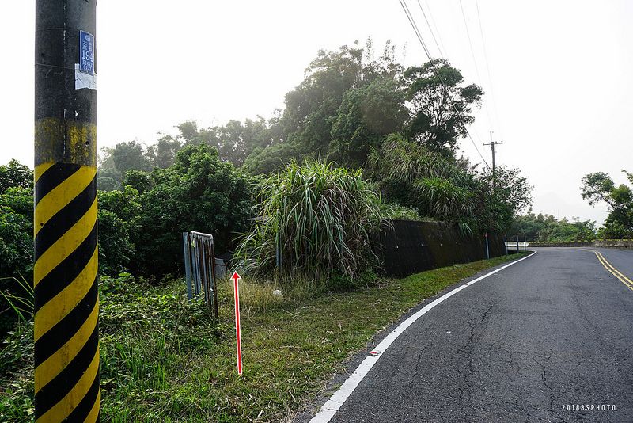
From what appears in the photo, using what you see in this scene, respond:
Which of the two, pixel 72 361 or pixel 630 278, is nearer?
pixel 72 361

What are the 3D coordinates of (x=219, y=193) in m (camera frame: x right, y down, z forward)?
(-2.92, -0.54, 11.20)

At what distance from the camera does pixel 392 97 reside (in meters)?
19.4

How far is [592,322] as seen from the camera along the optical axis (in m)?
5.38

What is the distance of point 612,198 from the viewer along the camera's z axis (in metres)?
40.3

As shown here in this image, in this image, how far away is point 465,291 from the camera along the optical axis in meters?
8.20

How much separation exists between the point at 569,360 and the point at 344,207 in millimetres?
4837

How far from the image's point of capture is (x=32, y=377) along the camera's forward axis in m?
3.30

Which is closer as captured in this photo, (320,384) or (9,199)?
(320,384)

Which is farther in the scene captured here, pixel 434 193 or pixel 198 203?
pixel 434 193

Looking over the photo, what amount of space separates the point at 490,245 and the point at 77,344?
2273cm

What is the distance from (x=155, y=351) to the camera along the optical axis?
3.85 m

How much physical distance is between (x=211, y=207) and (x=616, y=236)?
46260 mm

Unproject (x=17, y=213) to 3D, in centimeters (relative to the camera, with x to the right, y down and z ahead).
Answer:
(-499, 3, 620)

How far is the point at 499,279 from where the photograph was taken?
407 inches

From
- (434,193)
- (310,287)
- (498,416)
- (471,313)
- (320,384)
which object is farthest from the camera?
(434,193)

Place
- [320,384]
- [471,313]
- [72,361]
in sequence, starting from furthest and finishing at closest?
1. [471,313]
2. [320,384]
3. [72,361]

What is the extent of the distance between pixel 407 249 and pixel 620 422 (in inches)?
310

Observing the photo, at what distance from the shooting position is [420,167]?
16359mm

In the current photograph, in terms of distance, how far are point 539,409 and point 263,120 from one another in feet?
117

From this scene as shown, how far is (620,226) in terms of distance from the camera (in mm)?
40156

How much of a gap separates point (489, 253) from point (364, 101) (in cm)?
1090

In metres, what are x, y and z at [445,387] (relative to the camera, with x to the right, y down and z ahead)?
(1.14, 1.57, 3.31)
